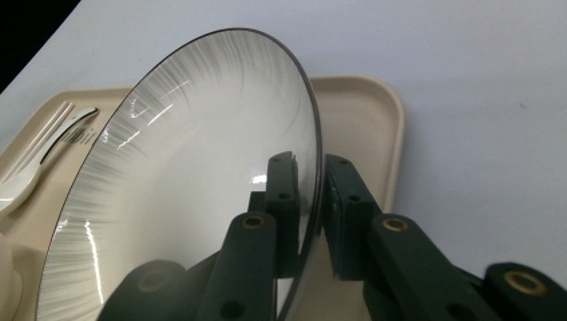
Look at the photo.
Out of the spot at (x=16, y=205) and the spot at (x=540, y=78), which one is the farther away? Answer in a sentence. Of the pair the spot at (x=16, y=205) and the spot at (x=540, y=78), the one farther out is the spot at (x=16, y=205).
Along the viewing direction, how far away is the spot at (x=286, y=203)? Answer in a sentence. The picture puts the spot at (x=286, y=203) at a depth of 7.5 centimetres.
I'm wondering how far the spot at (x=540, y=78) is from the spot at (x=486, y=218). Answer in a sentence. The segment joining the spot at (x=486, y=218) and the spot at (x=540, y=78) has a length of 7.5 centimetres.
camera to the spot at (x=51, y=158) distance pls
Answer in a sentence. The camera's distance to the spot at (x=51, y=158) comes out to 27.4 centimetres.
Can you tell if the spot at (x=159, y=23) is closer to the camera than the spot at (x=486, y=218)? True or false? False
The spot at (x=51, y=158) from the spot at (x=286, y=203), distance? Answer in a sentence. A straight line from the spot at (x=51, y=158) to the spot at (x=286, y=203) would be 29.8 centimetres long.
